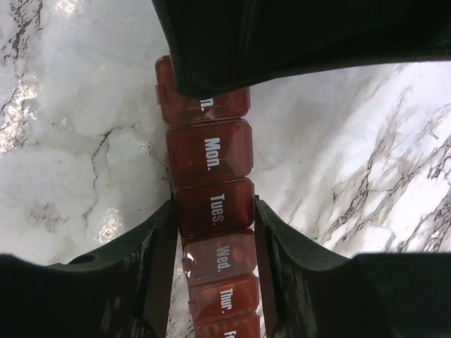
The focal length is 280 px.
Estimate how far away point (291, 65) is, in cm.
8.0
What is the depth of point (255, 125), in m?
0.153
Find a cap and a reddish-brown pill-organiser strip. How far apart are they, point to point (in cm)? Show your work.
Cap: at (208, 151), depth ~ 12.8 cm
Reddish-brown pill-organiser strip: at (208, 209), depth ~ 13.4 cm
Difference across the image ~ 2.7 cm
Depth difference = 13.4 - 12.8 = 0.6 cm
Straight-line distance = sqrt(difference across the image**2 + depth difference**2) = sqrt(2.7**2 + 0.6**2) = 2.8 cm
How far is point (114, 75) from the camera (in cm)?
12.6
